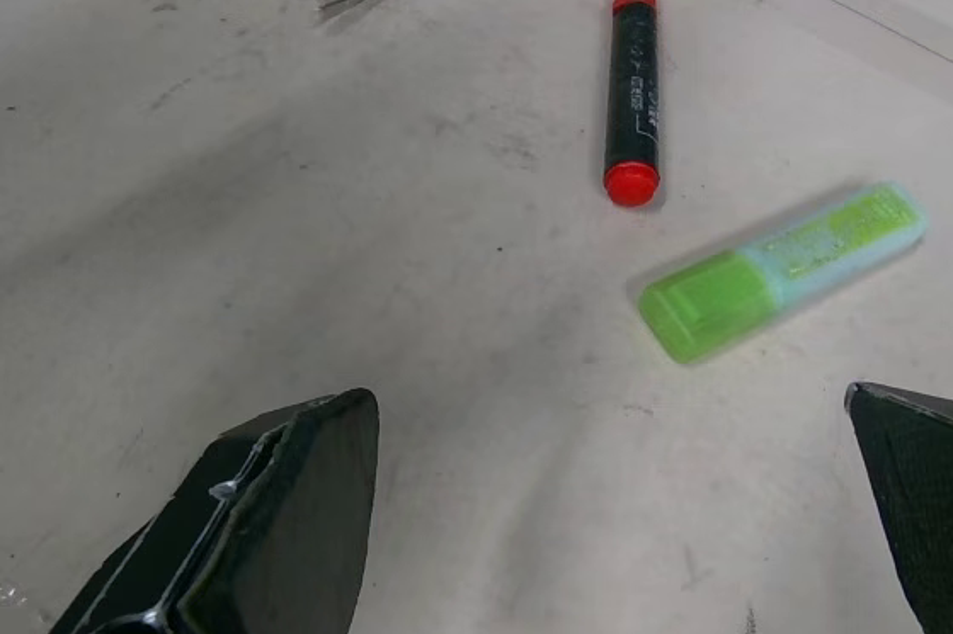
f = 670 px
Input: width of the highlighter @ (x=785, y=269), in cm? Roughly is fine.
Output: The real-world width of the highlighter @ (x=785, y=269) is close to 3 cm.
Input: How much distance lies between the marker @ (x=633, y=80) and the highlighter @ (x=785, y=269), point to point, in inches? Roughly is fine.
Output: Straight-line distance, the marker @ (x=633, y=80) to the highlighter @ (x=785, y=269): 3 in.
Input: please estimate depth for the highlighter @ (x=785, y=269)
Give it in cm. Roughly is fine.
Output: Measured from the camera, the highlighter @ (x=785, y=269) is 21 cm away.
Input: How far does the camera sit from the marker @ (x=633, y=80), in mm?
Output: In this image, the depth of the marker @ (x=633, y=80) is roughly 235 mm.
